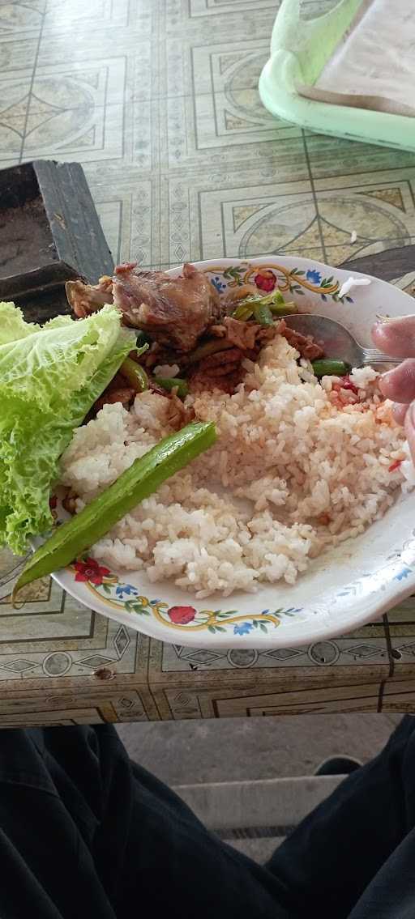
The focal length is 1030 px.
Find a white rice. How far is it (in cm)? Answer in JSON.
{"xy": [246, 477], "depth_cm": 54.9}
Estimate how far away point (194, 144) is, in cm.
84.4
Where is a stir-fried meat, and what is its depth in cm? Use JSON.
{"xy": [167, 304], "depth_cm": 56.6}
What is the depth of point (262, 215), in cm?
76.1
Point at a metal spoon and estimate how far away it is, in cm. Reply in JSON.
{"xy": [337, 340], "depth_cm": 58.3}
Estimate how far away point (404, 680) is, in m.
0.498
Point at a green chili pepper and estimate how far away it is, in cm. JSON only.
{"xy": [117, 501], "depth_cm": 50.1}
